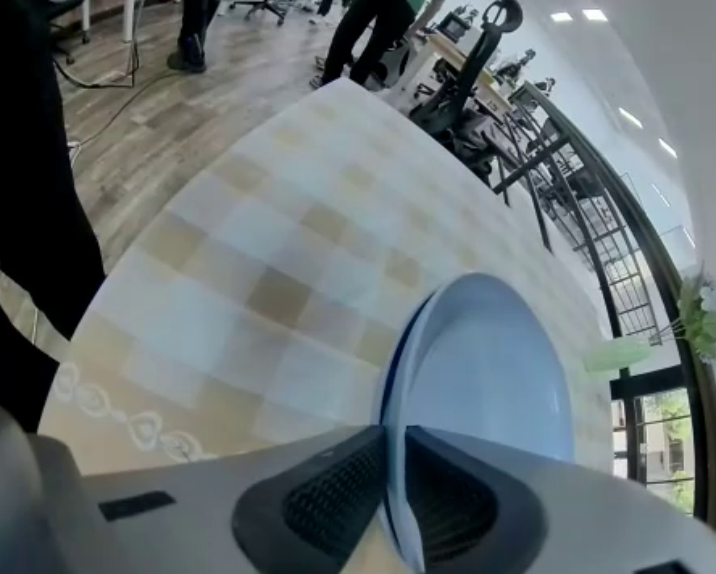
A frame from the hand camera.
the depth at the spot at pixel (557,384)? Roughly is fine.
17 centimeters
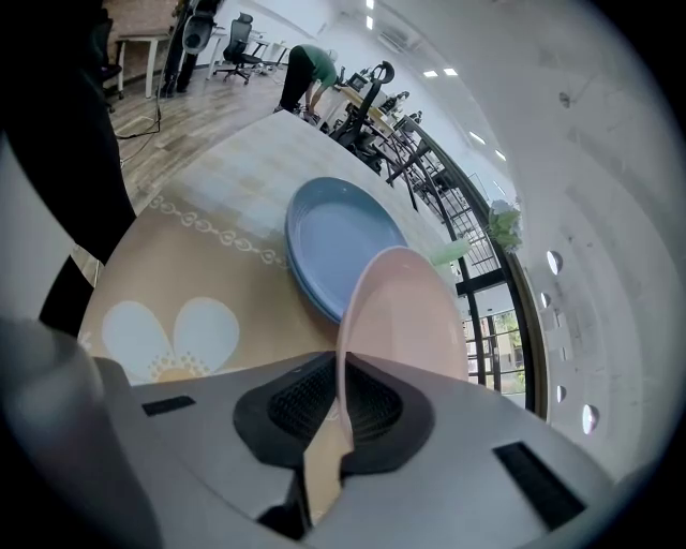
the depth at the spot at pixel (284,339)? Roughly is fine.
16 centimeters
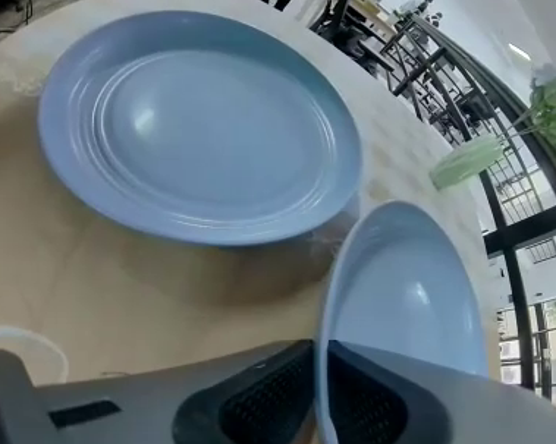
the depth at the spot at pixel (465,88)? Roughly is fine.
280 centimeters
